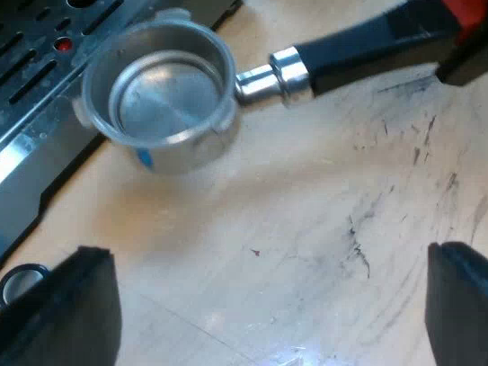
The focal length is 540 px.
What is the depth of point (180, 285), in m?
0.311
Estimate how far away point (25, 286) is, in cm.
23.7
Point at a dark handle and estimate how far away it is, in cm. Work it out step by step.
Location: (415, 33)
Edges: (310, 75), (455, 17)
Apparent size = sqrt((455 - 310)^2 + (75 - 17)^2) = 156 px
Actual size: about 7.0 cm
Distance from the camera = focal length * actual size / apparent size = 540 * 7.0 / 156 = 24.2 cm
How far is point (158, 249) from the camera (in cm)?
32.1
